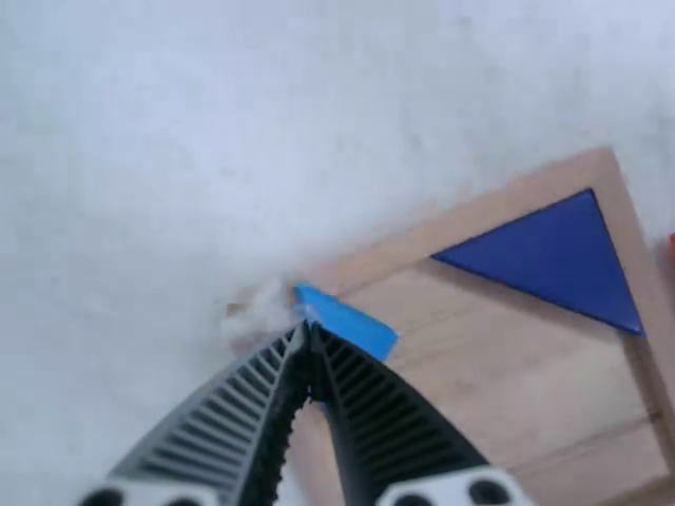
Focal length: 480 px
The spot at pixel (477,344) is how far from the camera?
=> Approximately 5.6 inches.
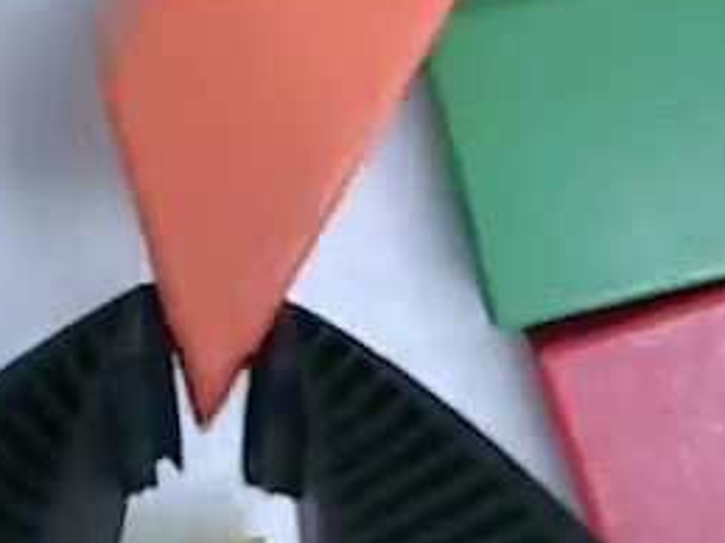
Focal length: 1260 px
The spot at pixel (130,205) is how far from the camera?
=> Approximately 5.2 inches.
